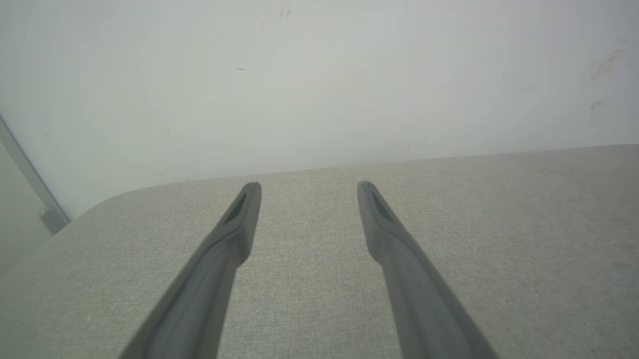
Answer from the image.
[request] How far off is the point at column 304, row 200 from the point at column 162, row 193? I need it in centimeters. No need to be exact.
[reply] roughly 26 cm
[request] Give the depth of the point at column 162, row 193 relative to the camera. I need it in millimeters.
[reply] The depth is 411 mm.
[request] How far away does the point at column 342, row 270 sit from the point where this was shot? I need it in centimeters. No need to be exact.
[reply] The point at column 342, row 270 sits about 23 cm away.
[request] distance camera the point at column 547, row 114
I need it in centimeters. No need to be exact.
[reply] It's roughly 59 cm from the lens.
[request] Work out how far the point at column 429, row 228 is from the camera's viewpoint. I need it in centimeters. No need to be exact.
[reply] Roughly 26 cm.
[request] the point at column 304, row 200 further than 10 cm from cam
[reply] yes
